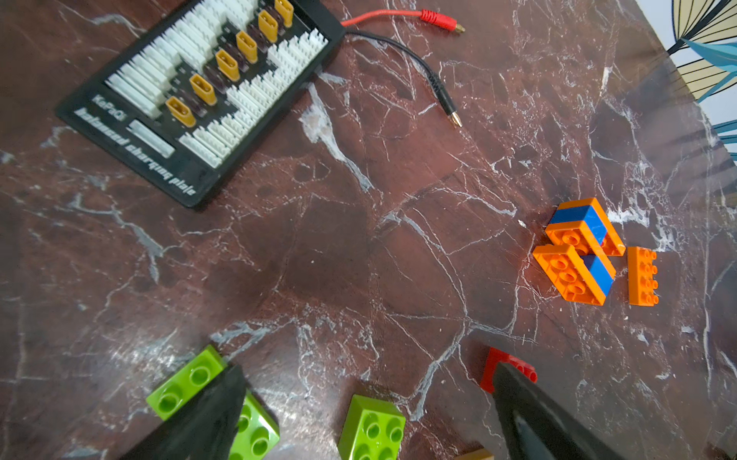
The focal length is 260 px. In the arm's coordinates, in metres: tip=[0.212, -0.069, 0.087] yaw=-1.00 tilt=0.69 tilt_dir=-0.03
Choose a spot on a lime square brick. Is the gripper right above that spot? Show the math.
Lime square brick: pixel (372, 435)
Spot straight below the gripper: (316, 324)
Error right in the image ≈ 0.029 m
Error up in the image ≈ -0.058 m
Image right, in the arm's axes = (cos(yaw), sin(yaw)) = (cos(-1.00), sin(-1.00)) = (0.540, -0.841)
Image up, in the arm's axes = (-sin(yaw), cos(yaw)) = (0.841, 0.540)
Move = error right × image right + error up × image up = 0.029 × (0.540, -0.841) + (-0.058) × (0.841, 0.540) = (-0.033, -0.056) m
Target = tip + move = (0.212, -0.069) + (-0.033, -0.056) = (0.179, -0.125) m
Distance to move = √((-0.033)² + (-0.056)²) = 0.065 m
Lined up (within 0.02 m)? 0.065 ≥ 0.02, so no
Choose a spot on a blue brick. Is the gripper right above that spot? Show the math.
Blue brick: pixel (584, 213)
Spot straight below the gripper: (316, 324)
Error right in the image ≈ 0.238 m
Error up in the image ≈ 0.076 m
Image right, in the arm's axes = (cos(yaw), sin(yaw)) = (cos(-1.00), sin(-1.00)) = (0.540, -0.841)
Image up, in the arm's axes = (-sin(yaw), cos(yaw)) = (0.841, 0.540)
Move = error right × image right + error up × image up = 0.238 × (0.540, -0.841) + 0.076 × (0.841, 0.540) = (0.192, -0.159) m
Target = tip + move = (0.212, -0.069) + (0.192, -0.159) = (0.404, -0.228) m
Distance to move = √(0.192² + (-0.159)²) = 0.249 m
Lined up (within 0.02 m)? 0.249 ≥ 0.02, so no
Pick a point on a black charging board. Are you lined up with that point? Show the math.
Black charging board: pixel (180, 174)
Spot straight below the gripper: (316, 324)
Error right in the image ≈ -0.072 m
Error up in the image ≈ 0.078 m
Image right, in the arm's axes = (cos(yaw), sin(yaw)) = (cos(-1.00), sin(-1.00)) = (0.540, -0.841)
Image up, in the arm's axes = (-sin(yaw), cos(yaw)) = (0.841, 0.540)
Move = error right × image right + error up × image up = -0.072 × (0.540, -0.841) + 0.078 × (0.841, 0.540) = (0.027, 0.103) m
Target = tip + move = (0.212, -0.069) + (0.027, 0.103) = (0.239, 0.034) m
Distance to move = √(0.027² + 0.103²) = 0.106 m
Lined up (within 0.02 m)? 0.106 ≥ 0.02, so no
